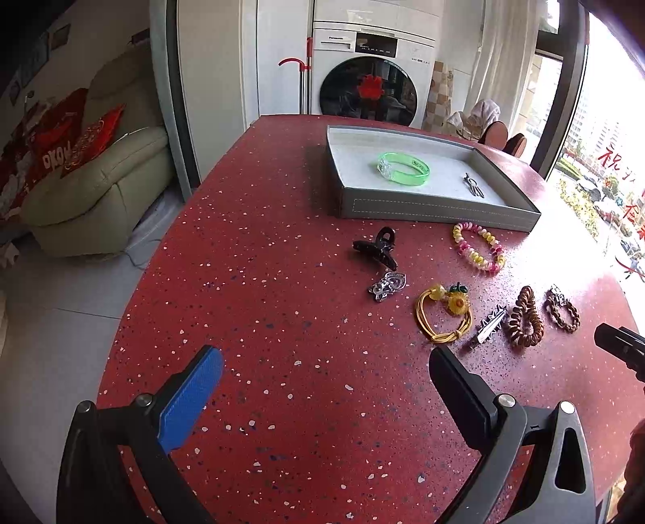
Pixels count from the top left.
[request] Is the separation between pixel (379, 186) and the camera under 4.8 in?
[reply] Nope
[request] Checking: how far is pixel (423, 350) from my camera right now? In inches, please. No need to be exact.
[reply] 6 in
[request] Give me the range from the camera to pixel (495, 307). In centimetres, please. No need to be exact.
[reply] 19 cm
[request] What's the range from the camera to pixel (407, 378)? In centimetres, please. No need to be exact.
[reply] 15 cm
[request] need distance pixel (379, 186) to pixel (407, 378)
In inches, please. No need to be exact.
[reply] 9 in
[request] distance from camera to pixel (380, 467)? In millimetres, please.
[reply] 111 mm
